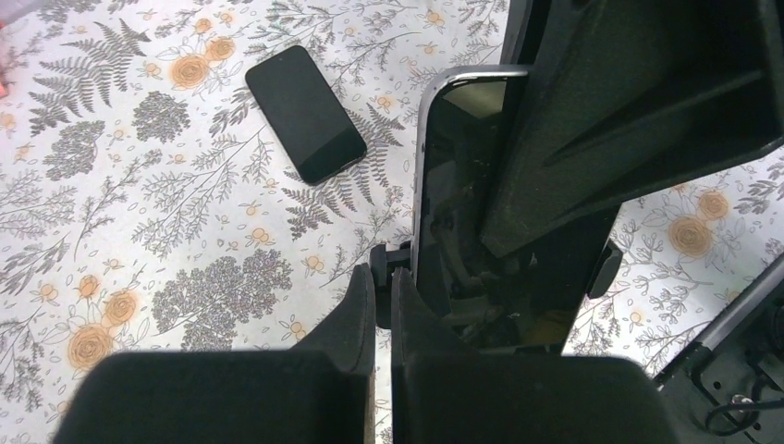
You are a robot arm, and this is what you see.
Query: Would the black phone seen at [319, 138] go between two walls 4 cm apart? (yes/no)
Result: no
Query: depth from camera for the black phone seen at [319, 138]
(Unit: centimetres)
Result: 39.3 cm
